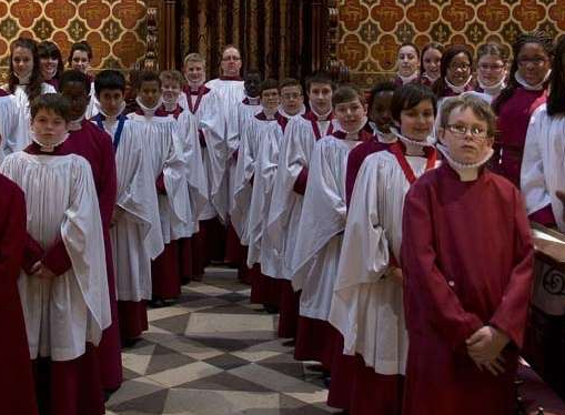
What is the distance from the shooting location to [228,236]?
26.6ft

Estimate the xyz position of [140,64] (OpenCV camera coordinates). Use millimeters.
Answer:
(-1635, -1640, 8884)

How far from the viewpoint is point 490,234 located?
2.90 m

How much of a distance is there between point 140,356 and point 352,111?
2183 millimetres

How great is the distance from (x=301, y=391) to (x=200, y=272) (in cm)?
322

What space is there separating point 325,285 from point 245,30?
18.9ft

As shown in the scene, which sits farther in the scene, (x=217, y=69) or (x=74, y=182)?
(x=217, y=69)

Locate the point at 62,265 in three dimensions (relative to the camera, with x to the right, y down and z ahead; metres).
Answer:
(-1.02, 0.27, 3.61)

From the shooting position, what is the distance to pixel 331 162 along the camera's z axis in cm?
472

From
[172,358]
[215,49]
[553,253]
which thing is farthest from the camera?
[215,49]

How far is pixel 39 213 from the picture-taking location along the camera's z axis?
145 inches

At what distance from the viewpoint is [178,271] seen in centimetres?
686

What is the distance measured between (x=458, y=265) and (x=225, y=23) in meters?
7.43

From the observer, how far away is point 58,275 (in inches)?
144

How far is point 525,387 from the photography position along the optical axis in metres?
3.71

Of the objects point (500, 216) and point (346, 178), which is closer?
point (500, 216)

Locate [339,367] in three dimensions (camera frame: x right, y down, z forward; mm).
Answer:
(303, 865, 4337)

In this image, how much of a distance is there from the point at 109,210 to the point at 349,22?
5.68 meters

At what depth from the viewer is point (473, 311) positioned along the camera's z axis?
113 inches

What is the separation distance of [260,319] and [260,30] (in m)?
4.64

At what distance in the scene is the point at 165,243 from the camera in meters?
6.48

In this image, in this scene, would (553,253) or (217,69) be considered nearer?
(553,253)

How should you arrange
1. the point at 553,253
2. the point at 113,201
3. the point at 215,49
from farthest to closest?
1. the point at 215,49
2. the point at 113,201
3. the point at 553,253
